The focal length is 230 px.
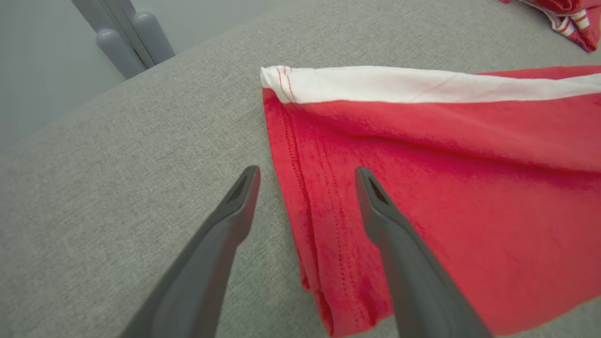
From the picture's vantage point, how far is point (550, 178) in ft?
0.431

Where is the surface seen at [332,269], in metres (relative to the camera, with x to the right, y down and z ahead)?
(0.016, 0.053, 0.113)

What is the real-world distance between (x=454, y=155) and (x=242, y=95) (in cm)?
14.8

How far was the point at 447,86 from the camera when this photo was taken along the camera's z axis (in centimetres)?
14.5

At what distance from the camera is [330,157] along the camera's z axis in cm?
14.2

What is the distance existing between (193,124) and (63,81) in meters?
0.403

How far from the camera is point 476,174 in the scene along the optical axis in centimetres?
13.5

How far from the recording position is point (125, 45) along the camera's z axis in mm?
395

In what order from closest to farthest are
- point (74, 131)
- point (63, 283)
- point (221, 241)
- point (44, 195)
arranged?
point (221, 241), point (63, 283), point (44, 195), point (74, 131)

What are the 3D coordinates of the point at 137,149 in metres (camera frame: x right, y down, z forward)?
(-0.106, -0.008, 0.147)

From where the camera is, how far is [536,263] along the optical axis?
112 millimetres

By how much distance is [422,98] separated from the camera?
0.474ft

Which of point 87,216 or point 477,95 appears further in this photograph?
point 477,95

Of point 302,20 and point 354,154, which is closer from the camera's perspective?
point 354,154

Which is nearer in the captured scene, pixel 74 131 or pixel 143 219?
pixel 143 219

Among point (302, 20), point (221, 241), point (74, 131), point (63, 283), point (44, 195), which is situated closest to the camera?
point (221, 241)

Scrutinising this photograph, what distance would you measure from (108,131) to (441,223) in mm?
219

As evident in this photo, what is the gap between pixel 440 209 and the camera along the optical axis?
0.415ft

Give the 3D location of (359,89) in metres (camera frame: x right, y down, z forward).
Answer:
(0.037, -0.044, 0.139)

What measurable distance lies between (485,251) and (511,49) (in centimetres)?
22.2

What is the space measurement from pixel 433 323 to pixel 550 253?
0.123 m

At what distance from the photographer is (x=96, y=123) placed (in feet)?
0.522

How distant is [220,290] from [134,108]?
6.21 inches
